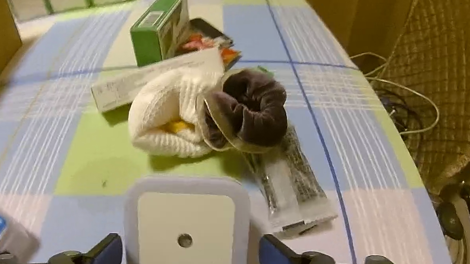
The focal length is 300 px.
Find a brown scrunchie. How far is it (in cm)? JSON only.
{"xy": [242, 115], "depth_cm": 17.8}
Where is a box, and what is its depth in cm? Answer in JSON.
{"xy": [157, 33], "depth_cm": 26.8}
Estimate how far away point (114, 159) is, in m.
0.238
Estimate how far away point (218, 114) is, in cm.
17.7
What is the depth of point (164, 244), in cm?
12.7
